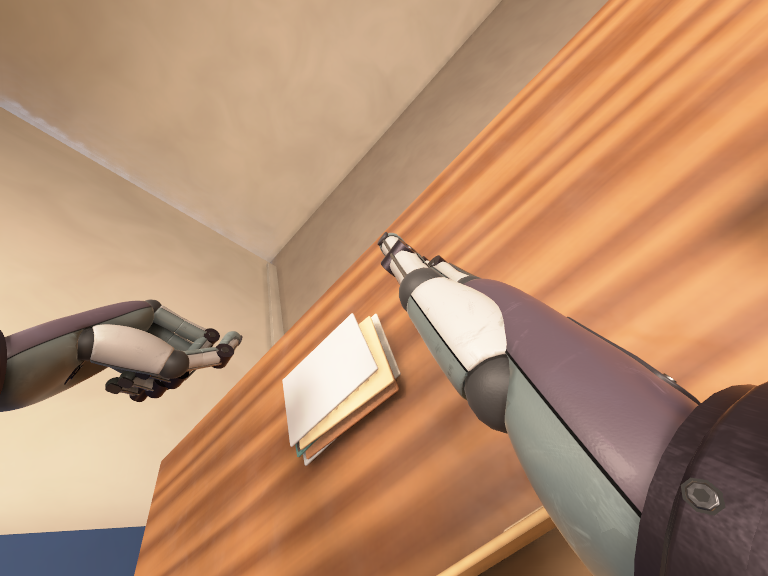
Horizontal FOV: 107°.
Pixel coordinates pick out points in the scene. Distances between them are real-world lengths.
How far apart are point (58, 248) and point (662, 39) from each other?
2053 mm

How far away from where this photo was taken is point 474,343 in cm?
8.4

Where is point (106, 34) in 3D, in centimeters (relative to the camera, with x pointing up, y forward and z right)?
(153.8, 174.1, -168.3)

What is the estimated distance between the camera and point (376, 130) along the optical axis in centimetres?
257.1

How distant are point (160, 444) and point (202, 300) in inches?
35.77

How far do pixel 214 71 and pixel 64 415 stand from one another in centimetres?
219.9

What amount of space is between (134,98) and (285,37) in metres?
1.11

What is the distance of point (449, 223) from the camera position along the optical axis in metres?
0.35

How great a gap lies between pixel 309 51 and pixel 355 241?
1.45 meters

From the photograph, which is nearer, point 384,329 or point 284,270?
point 384,329

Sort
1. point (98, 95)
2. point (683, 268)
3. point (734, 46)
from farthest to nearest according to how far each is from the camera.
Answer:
1. point (98, 95)
2. point (734, 46)
3. point (683, 268)

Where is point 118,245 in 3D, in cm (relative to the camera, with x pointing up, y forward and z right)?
(23.6, 159.1, -147.1)

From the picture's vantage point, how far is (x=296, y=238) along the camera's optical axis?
9.158ft

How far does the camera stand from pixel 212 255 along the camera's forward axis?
7.185 feet

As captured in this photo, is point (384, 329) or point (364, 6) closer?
point (384, 329)

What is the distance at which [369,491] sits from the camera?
0.830 feet

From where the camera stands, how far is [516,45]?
6.179 feet

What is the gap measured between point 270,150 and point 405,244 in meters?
2.67

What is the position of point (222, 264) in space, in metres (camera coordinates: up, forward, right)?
(0.180, 2.202, -1.239)

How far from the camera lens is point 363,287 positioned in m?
0.40

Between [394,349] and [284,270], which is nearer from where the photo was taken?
[394,349]

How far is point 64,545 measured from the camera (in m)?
0.61

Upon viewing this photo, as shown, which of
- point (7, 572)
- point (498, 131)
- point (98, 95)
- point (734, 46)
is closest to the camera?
point (734, 46)
